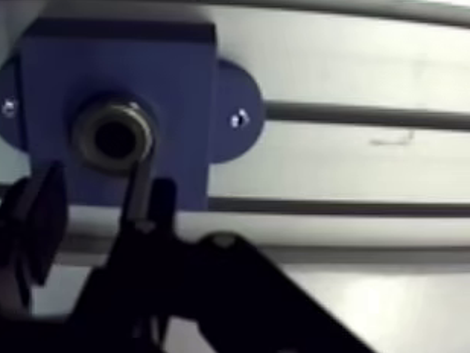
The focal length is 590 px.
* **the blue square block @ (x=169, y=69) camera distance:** 22cm
